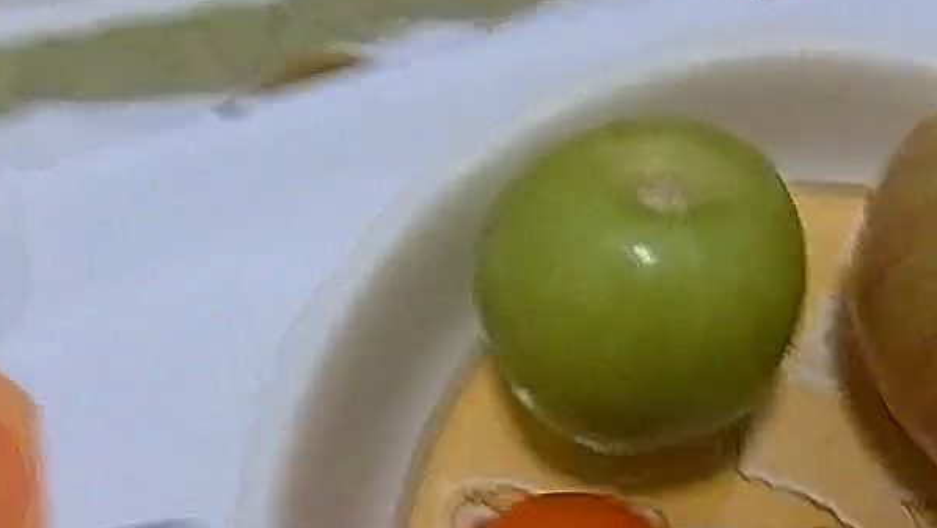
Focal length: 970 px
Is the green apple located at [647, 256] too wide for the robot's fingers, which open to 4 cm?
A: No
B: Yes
B
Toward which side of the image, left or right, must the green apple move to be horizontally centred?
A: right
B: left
B
